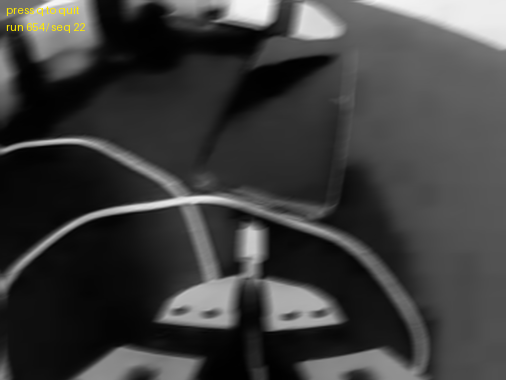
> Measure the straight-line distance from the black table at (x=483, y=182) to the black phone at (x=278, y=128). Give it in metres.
0.153
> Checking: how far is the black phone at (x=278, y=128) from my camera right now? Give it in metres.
0.175
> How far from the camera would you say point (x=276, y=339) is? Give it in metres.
0.074
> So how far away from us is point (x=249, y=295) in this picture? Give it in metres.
0.113
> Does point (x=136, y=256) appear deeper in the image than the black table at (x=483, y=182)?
no
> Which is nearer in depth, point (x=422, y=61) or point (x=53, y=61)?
point (x=53, y=61)
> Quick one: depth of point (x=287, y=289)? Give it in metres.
0.102
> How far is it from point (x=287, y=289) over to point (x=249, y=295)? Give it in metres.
0.018
